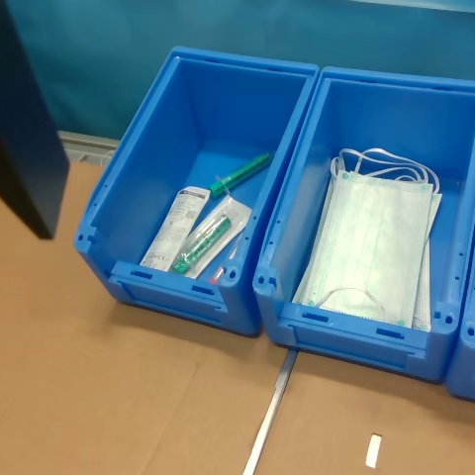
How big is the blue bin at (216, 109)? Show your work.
Actual size ≈ 26.1 cm
Edge pixels: (161, 311), (219, 53)
Apparent size = √((219 − 161)² + (311 − 53)²) = 264 px
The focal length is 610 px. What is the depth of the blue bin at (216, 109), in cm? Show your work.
Depth = focal length × actual size / apparent size = 610 × 26.1 / 264 = 60.3 cm
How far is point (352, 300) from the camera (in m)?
0.538
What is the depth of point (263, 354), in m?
0.542
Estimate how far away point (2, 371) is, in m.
0.554
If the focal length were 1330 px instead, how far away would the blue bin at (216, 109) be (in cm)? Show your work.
Depth = focal length × actual size / apparent size = 1330 × 26.1 / 264 = 131.5 cm
